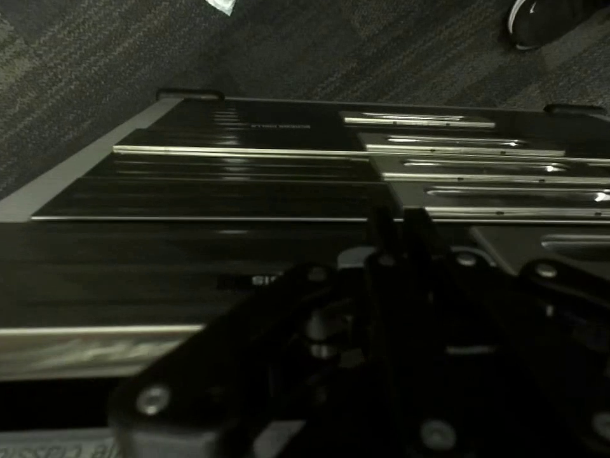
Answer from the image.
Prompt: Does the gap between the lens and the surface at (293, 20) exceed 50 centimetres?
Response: Yes.

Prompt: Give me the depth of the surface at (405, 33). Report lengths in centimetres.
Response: Estimated at 86.5 centimetres.

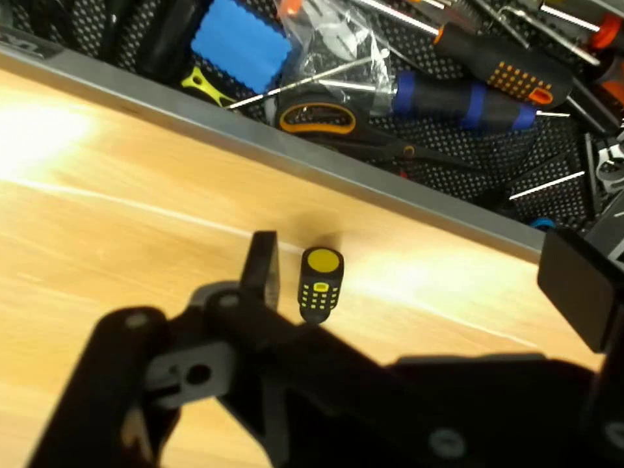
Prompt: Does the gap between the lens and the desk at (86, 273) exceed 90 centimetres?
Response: No.

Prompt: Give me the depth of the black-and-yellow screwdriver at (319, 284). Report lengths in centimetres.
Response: Estimated at 30.8 centimetres.

